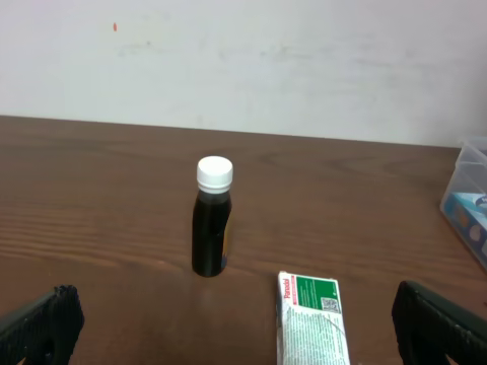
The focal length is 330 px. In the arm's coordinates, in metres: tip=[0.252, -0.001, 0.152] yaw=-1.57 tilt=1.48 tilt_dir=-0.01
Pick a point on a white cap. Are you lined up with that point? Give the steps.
White cap: pixel (214, 166)
Spot straight below the gripper: below the picture
Gap right in the picture ≈ -0.008 m
Gap up in the picture ≈ 0.174 m
Picture right, in the arm's axes = (cos(yaw), sin(yaw)) = (cos(-1.57), sin(-1.57)) = (0.001, -1.000)
Picture up, in the arm's axes = (-sin(yaw), cos(yaw)) = (1.000, 0.001)
Move = gap right · picture right + gap up · picture up = -0.008 · (0.001, -1.000) + 0.174 · (1.000, 0.001) = (0.174, 0.008) m
Goal = tip + move = (0.252, -0.001) + (0.174, 0.008) = (0.426, 0.007) m
Distance to move = √(0.174² + 0.008²) = 0.174 m
Lined up (within 0.02 m)? 0.174 ≥ 0.02, so no
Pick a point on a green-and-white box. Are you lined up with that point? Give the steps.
Green-and-white box: pixel (311, 339)
Spot straight below the gripper: below the picture
Gap right in the picture ≈ 0.070 m
Gap up in the picture ≈ 0.077 m
Picture right, in the arm's axes = (cos(yaw), sin(yaw)) = (cos(-1.57), sin(-1.57)) = (0.001, -1.000)
Picture up, in the arm's axes = (-sin(yaw), cos(yaw)) = (1.000, 0.001)
Move = gap right · picture right + gap up · picture up = 0.070 · (0.001, -1.000) + 0.077 · (1.000, 0.001) = (0.077, -0.070) m
Goal = tip + move = (0.252, -0.001) + (0.077, -0.070) = (0.329, -0.071) m
Distance to move = √(0.077² + (-0.070)²) = 0.104 m
Lined up (within 0.02 m)? 0.104 ≥ 0.02, so no
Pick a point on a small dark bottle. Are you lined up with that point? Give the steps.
Small dark bottle: pixel (212, 209)
Spot straight below the gripper: below the picture
Gap right in the picture ≈ -0.007 m
Gap up in the picture ≈ 0.163 m
Picture right, in the arm's axes = (cos(yaw), sin(yaw)) = (cos(-1.57), sin(-1.57)) = (0.001, -1.000)
Picture up, in the arm's axes = (-sin(yaw), cos(yaw)) = (1.000, 0.001)
Move = gap right · picture right + gap up · picture up = -0.007 · (0.001, -1.000) + 0.163 · (1.000, 0.001) = (0.163, 0.007) m
Goal = tip + move = (0.252, -0.001) + (0.163, 0.007) = (0.415, 0.006) m
Distance to move = √(0.163² + 0.007²) = 0.163 m
Lined up (within 0.02 m)? 0.163 ≥ 0.02, so no
